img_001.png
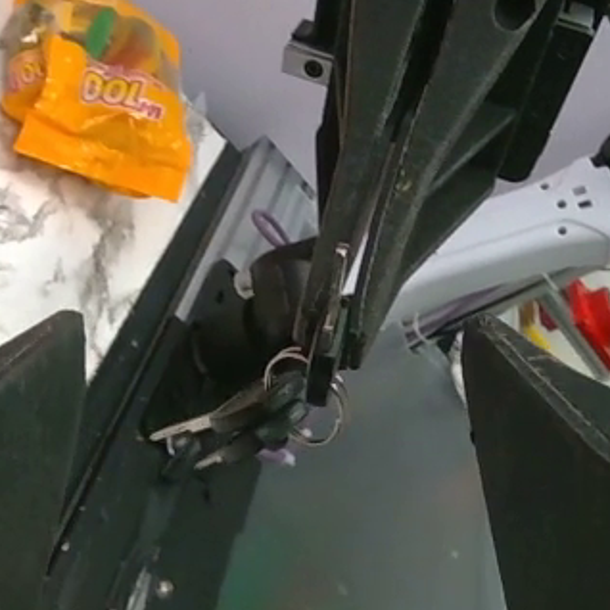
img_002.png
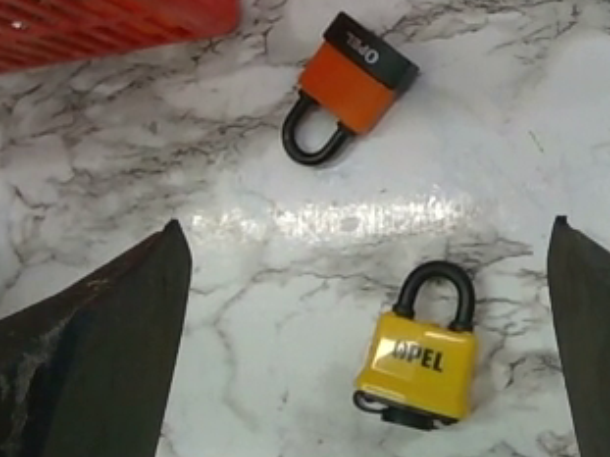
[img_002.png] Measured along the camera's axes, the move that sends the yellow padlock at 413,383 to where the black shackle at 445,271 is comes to 2cm right, 4cm up and 2cm forward.
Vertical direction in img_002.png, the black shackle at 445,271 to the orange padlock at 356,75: up.
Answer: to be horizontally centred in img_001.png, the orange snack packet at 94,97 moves right.
